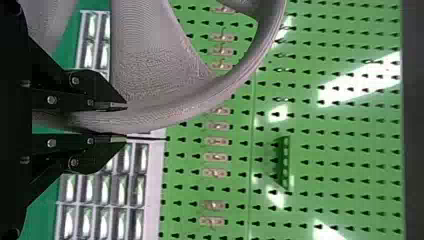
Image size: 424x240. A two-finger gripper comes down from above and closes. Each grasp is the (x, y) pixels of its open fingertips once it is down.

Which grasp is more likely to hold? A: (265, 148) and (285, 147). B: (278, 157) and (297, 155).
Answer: B

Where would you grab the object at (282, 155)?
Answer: [[277, 167], [298, 157]]

